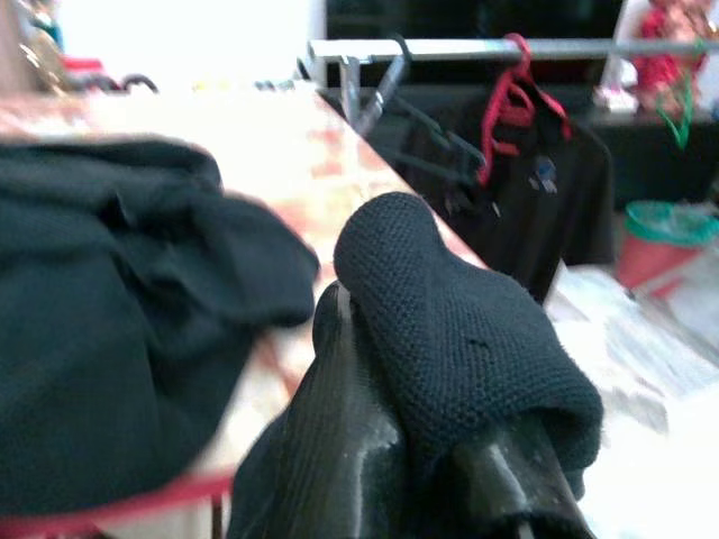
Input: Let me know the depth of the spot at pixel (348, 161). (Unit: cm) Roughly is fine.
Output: 48 cm
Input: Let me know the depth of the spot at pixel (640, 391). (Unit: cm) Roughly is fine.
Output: 120 cm
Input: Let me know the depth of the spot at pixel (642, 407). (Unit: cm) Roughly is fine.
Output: 115 cm
